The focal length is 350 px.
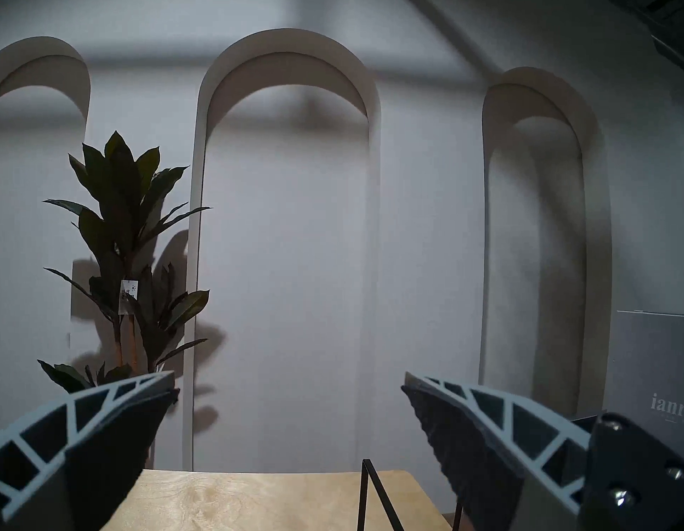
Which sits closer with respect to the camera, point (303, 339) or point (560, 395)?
point (303, 339)

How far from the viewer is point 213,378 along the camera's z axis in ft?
4.961

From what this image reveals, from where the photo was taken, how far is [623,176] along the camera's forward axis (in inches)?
70.78

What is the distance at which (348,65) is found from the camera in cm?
161.2

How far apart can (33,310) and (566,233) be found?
2779 millimetres

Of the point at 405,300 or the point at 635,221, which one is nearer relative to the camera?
the point at 405,300

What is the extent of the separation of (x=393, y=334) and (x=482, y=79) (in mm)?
1289

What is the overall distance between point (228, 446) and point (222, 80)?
5.794ft

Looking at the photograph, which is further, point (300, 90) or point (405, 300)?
point (300, 90)

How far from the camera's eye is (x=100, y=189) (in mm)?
983

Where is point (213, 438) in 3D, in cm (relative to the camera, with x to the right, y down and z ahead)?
(-59.2, 81.5, 149.5)

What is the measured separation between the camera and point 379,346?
4.853ft

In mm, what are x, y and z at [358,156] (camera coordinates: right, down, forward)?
(88, -529, 1690)

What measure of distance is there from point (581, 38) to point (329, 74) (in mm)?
1555

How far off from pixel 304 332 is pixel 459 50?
1.552 m

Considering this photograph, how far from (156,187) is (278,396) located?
1.057m

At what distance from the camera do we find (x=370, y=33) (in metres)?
1.549

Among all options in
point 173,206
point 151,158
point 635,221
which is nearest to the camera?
point 151,158

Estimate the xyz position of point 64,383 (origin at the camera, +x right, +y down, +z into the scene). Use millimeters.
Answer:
(-946, 403, 985)

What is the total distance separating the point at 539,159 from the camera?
1902mm

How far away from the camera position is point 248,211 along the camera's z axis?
1.577 m

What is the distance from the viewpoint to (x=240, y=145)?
158.5cm

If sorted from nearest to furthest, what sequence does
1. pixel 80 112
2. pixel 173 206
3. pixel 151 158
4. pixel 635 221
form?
pixel 151 158 < pixel 173 206 < pixel 80 112 < pixel 635 221
